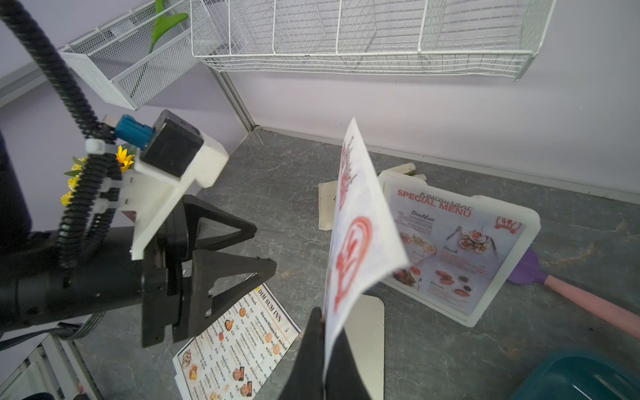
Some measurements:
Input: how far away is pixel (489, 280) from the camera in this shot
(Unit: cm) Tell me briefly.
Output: The depth is 27.8 centimeters.
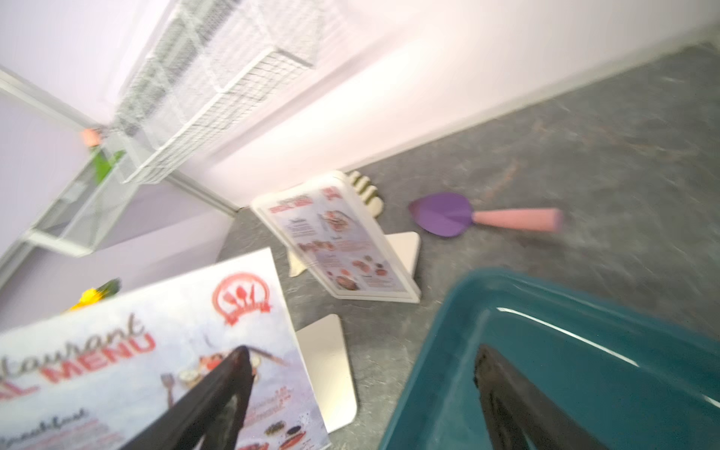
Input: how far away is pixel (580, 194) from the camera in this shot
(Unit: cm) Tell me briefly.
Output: The depth is 30.6 centimeters.
